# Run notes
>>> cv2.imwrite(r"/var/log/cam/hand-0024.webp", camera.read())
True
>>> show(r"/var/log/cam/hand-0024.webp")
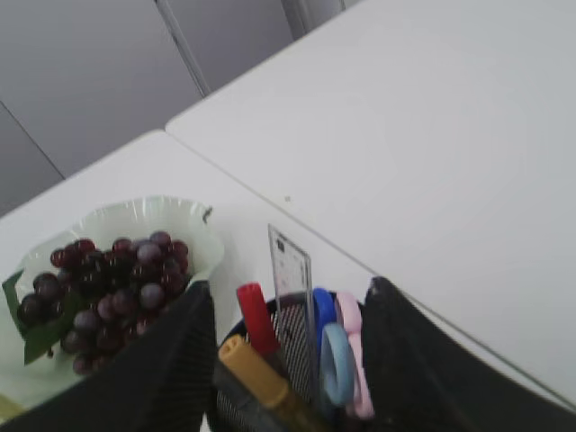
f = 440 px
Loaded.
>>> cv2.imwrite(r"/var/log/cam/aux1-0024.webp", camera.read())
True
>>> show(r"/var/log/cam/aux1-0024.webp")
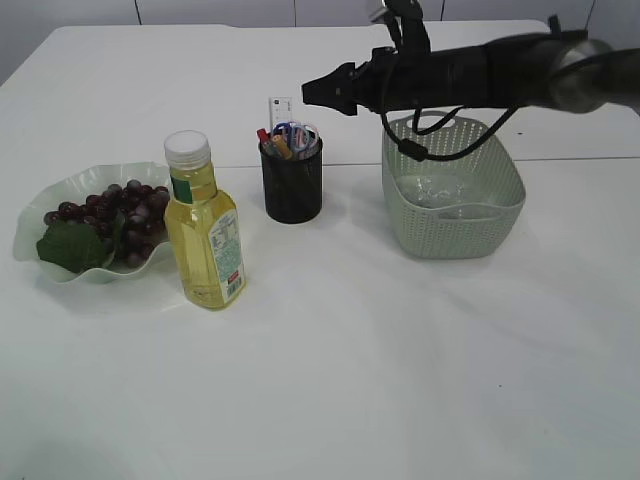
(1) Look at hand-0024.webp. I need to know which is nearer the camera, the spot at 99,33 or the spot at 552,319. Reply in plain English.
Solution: The nearer to the camera, of the spot at 99,33 and the spot at 552,319, is the spot at 552,319.
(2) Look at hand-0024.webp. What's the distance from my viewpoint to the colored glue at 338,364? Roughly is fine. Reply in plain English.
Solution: The colored glue at 338,364 lies at roughly 16 cm from the camera.
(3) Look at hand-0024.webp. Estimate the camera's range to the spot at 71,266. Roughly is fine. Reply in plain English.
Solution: The spot at 71,266 is at a depth of 38 cm.
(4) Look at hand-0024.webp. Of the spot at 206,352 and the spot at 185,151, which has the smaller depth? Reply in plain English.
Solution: Of the two, the spot at 206,352 and the spot at 185,151, the one nearest the camera is the spot at 206,352.
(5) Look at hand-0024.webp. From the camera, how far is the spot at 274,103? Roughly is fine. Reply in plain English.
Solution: From the look of it, the spot at 274,103 is 63 cm from the camera.
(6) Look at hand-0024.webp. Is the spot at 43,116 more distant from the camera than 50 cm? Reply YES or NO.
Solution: YES.
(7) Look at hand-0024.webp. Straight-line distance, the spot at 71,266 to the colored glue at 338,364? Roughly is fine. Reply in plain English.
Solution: The 3D distance between the spot at 71,266 and the colored glue at 338,364 comes to 29 cm.
